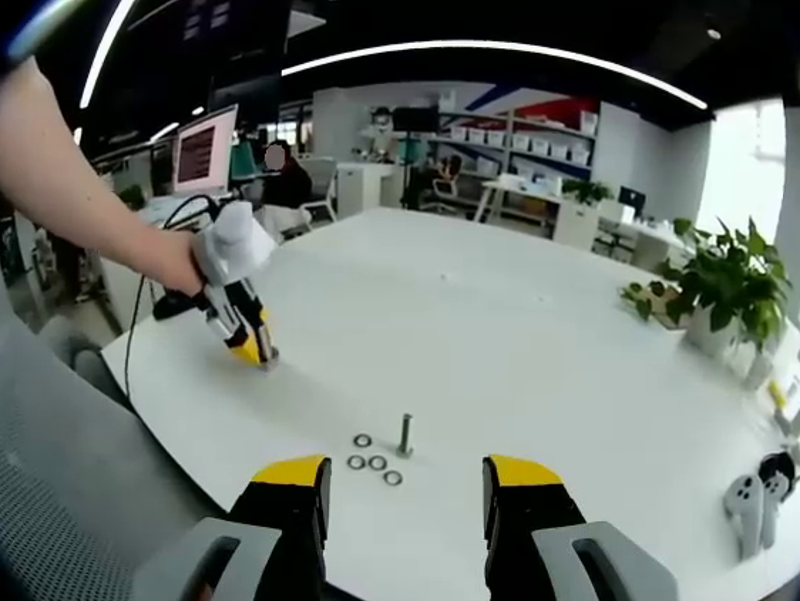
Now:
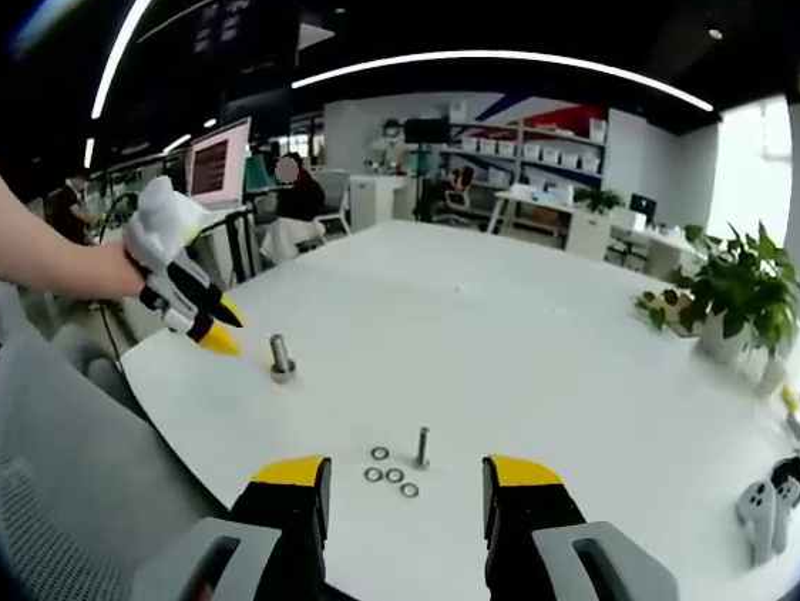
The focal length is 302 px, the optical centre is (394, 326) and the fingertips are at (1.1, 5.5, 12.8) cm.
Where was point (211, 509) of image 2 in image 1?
[200, 502]
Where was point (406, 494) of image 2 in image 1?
[389, 481]
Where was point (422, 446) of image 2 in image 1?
[404, 433]
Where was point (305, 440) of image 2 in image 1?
[291, 431]
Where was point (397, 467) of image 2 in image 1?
[380, 455]
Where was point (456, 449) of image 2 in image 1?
[441, 437]
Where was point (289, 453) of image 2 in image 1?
[281, 448]
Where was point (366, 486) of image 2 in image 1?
[349, 474]
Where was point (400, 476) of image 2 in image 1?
[383, 463]
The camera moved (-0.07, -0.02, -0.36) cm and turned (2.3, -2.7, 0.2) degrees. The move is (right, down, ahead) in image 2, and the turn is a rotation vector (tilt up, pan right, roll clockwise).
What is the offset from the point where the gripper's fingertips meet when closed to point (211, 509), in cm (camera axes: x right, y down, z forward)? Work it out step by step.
Same point in image 1: (200, 502)
Lens distortion: too large to triangulate
Depth by eye ≈ 22.4 cm
Right of the camera ≈ -18.8 cm
Down from the camera ≈ 18.8 cm
From the fingertips = (right, down, depth) - fingertips = (-18.8, 18.8, 22.4) - (1.1, 5.5, 12.8) = (-19.9, 13.3, 9.6) cm
Would closing now pinch that exact spot? no
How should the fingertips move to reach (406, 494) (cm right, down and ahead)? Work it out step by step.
Same point in image 1: (389, 481)
Lens distortion: too large to triangulate
Depth by eye ≈ 26.1 cm
Right of the camera ≈ 1.1 cm
Down from the camera ≈ 16.3 cm
From the fingertips = (right, down, depth) - fingertips = (1.1, 16.3, 26.1) - (1.1, 5.5, 12.8) = (0.0, 10.8, 13.3) cm
Would closing now pinch that exact spot? no
